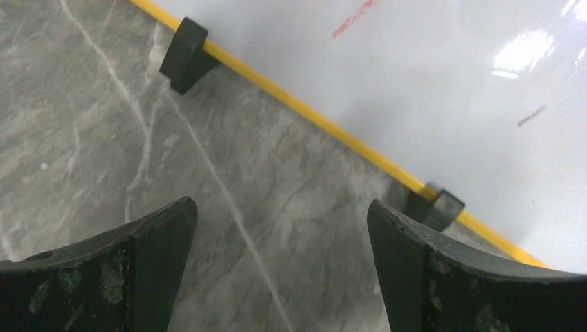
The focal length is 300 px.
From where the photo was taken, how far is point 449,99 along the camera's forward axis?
0.438ft

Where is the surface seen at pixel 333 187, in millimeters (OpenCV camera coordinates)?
(24, 11, 172)

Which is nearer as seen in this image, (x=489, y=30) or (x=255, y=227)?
(x=489, y=30)

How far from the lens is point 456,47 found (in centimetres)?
12.4

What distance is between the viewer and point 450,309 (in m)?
0.072

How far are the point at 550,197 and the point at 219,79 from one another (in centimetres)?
18.4

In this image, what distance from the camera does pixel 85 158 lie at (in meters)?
0.154

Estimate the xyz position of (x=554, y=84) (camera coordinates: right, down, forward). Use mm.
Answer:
(109, -35, 124)

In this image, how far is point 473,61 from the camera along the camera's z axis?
0.125 m

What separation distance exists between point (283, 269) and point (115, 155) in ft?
0.350

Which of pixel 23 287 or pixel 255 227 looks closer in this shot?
pixel 23 287

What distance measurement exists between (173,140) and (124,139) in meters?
0.026

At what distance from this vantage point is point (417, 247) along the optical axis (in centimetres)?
9.0

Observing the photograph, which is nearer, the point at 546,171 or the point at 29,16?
the point at 546,171

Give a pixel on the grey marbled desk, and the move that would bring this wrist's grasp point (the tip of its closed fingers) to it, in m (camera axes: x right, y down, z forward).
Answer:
(242, 172), offset (-0.022, -0.015, 0.016)

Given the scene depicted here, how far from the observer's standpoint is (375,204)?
0.136 m

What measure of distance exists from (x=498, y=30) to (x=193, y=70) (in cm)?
14.3

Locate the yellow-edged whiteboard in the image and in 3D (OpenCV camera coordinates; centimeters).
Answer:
(414,83), at (5.6, -3.8, 13.5)

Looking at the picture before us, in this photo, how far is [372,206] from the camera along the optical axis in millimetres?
139
